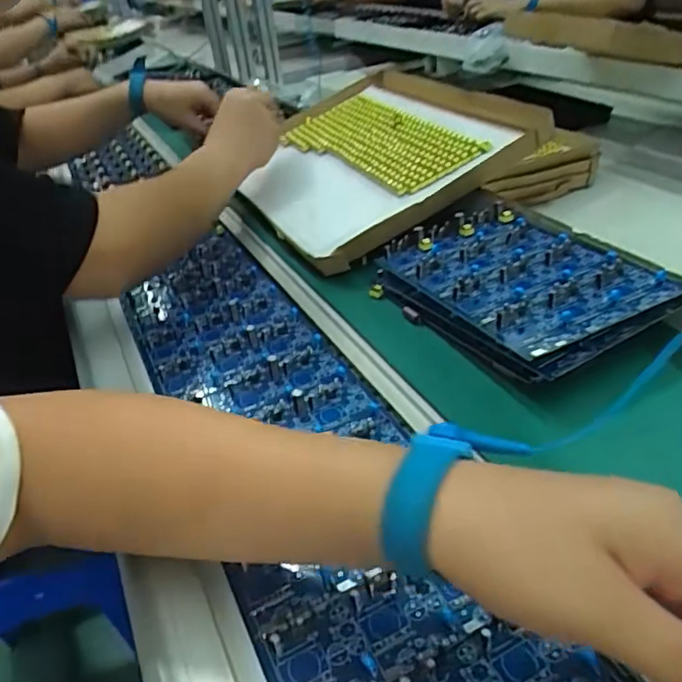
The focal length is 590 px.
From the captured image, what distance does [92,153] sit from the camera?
0.95m

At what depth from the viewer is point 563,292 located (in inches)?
15.87

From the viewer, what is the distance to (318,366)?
0.46 metres

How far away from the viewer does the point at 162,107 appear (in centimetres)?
85.6

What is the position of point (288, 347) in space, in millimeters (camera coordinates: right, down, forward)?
(-43, 5, 488)

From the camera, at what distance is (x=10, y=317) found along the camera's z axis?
0.56 m

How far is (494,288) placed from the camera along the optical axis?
43.2cm

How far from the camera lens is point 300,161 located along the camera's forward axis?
72.9 cm

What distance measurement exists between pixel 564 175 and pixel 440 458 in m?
0.74

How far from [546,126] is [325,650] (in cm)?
50.1

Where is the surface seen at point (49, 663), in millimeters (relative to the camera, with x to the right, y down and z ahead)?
(-582, 643, 1184)

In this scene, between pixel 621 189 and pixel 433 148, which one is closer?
pixel 433 148

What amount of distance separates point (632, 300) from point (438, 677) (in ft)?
0.86

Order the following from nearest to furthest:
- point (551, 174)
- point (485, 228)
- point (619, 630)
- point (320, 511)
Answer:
point (619, 630) < point (320, 511) < point (485, 228) < point (551, 174)

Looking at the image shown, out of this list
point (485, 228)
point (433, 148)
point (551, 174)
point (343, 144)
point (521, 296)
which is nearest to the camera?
point (521, 296)

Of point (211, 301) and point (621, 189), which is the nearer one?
point (211, 301)

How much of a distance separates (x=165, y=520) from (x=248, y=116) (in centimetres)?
53.5

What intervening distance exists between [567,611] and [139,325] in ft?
1.50

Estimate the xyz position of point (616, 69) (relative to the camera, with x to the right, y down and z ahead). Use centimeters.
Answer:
(45.2, -44.6, 97.4)

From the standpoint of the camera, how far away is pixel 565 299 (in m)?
0.40

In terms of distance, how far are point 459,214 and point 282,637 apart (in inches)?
14.52

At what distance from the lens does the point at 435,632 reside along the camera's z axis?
0.28 meters

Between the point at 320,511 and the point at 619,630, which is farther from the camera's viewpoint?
the point at 320,511
